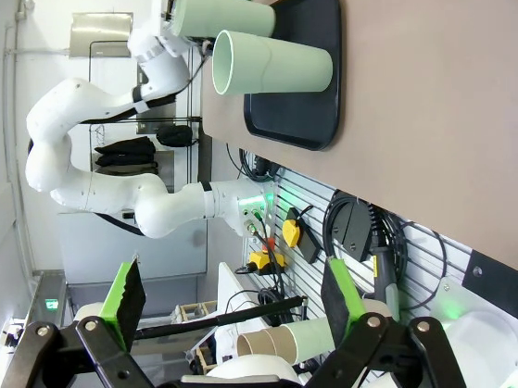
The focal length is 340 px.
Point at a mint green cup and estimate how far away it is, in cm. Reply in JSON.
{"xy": [251, 64], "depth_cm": 40.5}
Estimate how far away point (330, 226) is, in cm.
68.8
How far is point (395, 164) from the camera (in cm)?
35.7
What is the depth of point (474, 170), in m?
0.25
